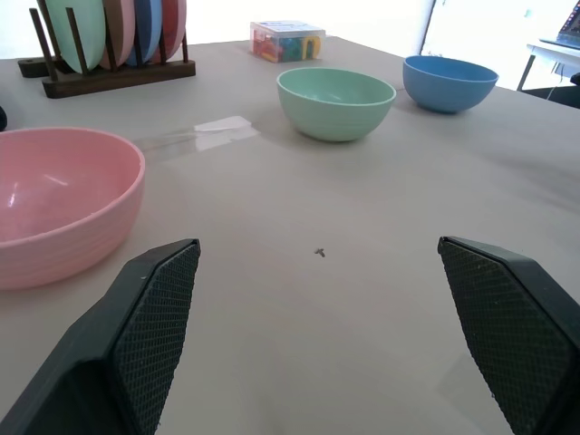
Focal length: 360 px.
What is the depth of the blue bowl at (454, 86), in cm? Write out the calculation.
Physical size: about 11.9 cm
Endpoints: (404, 78), (488, 92)
Size in pixels = sqrt((488 - 404)^2 + (92 - 78)^2) = 85 px
Depth = focal length * physical size / size in pixels = 360 * 11.9 / 85 = 50.4 cm
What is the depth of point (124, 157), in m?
0.26
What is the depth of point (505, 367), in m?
0.07
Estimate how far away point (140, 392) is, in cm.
6.4
